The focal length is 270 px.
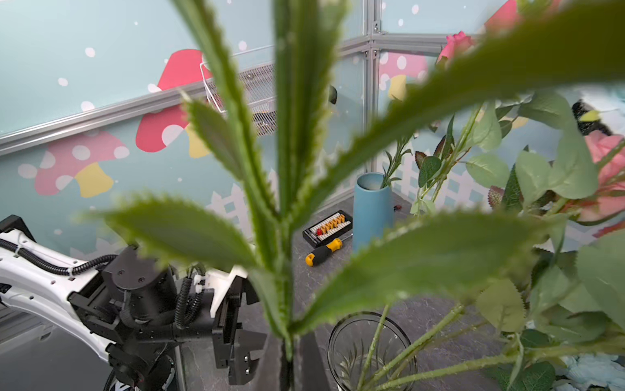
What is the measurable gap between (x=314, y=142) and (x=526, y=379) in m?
0.560

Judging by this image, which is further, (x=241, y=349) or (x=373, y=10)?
(x=373, y=10)

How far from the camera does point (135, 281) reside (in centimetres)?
28.7

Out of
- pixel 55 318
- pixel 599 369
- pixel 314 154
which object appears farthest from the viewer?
pixel 599 369

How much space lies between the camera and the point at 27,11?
16.36 inches

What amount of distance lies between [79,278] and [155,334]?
5.31 inches

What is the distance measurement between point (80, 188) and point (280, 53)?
718mm

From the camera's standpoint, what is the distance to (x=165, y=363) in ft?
1.607

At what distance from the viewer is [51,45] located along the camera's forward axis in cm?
44.8

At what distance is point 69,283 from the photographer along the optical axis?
1.120ft

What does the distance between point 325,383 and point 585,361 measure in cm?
59.8

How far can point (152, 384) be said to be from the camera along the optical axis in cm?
46.6

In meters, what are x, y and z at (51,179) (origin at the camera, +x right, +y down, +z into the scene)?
(-0.557, -0.032, 0.528)

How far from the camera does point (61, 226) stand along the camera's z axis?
57.3 centimetres

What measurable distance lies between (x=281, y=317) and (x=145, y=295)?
0.910 feet

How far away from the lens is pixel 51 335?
59.6 cm

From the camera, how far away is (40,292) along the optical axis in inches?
13.74

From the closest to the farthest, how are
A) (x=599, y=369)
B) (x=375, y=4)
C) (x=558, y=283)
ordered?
(x=558, y=283) → (x=599, y=369) → (x=375, y=4)

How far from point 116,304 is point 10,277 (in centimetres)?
18.2

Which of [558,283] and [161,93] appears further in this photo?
[161,93]

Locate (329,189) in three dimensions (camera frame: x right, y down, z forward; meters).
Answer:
(0.004, -0.002, 0.078)

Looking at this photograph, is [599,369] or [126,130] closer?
[599,369]

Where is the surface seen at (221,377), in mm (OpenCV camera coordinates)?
(-177, 324, 513)
